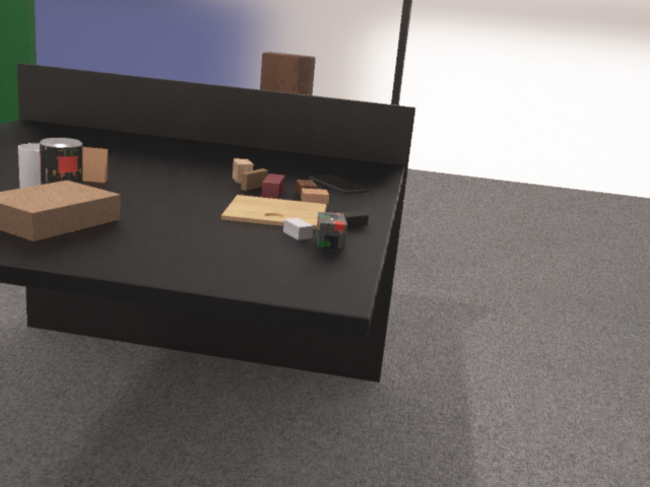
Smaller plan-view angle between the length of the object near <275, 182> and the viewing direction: 3 deg
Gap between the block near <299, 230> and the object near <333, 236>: 0.3in
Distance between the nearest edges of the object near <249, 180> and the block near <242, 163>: 0.8in
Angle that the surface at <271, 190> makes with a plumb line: 0 deg
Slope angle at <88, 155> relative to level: 73 deg
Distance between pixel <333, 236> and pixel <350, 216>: 5.8in
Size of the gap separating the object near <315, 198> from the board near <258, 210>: 0.8in
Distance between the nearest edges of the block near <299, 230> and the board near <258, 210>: 0.8in
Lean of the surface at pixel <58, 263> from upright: 90 deg
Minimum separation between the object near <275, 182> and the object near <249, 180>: 0.6in
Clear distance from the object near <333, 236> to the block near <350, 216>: 2.7in
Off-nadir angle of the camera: 73 deg
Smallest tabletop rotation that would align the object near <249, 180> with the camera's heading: 31 deg
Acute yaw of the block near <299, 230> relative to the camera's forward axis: 36 deg
